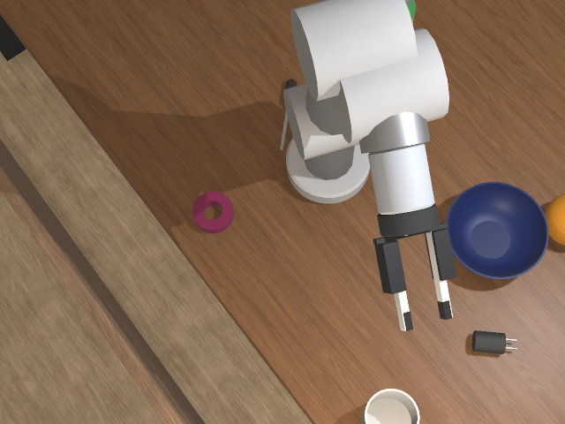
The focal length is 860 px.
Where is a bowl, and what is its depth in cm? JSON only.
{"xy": [497, 230], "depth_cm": 136.6}
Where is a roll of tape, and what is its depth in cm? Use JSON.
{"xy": [206, 203], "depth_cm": 137.8}
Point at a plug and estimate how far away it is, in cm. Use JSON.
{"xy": [490, 342], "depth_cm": 128.3}
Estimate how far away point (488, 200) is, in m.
1.367
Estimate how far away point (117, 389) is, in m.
2.067
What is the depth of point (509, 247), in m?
1.356
